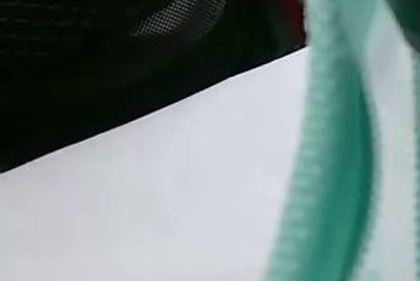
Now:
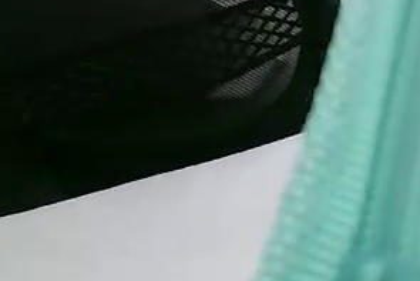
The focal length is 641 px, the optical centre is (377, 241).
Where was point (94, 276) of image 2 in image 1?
out of view
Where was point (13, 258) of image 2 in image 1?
out of view
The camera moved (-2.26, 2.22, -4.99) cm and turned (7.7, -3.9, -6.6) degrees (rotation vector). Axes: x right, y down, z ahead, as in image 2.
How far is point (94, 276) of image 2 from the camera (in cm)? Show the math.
In image 1: out of view, so can't triangulate
Depth ≈ 39.8 cm
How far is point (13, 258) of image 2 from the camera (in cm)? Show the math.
In image 1: out of view, so can't triangulate
Depth ≈ 42.0 cm
